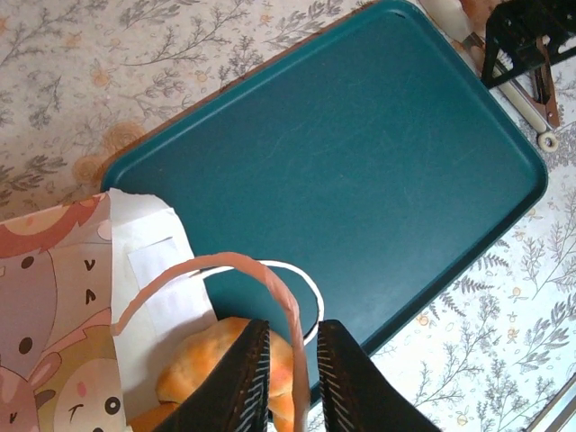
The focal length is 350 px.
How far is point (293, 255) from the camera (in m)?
0.318
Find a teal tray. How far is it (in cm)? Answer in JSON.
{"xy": [363, 164], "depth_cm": 34.4}
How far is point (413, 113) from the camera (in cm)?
36.2
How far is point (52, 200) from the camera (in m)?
0.302
